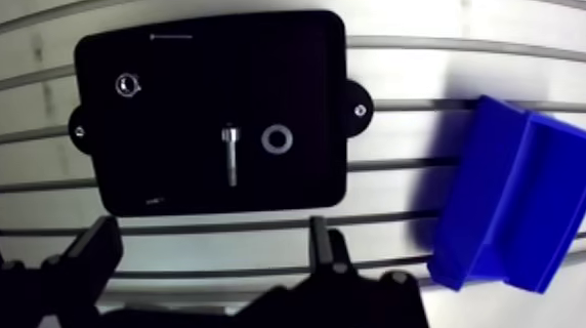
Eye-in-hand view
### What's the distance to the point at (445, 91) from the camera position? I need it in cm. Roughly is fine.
Estimated at 29 centimeters.

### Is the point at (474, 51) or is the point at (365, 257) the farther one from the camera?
The point at (365, 257) sits farther back.

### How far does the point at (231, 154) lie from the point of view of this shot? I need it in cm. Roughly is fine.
Approximately 29 centimeters.

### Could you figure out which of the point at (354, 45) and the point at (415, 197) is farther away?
Probably the point at (415, 197).

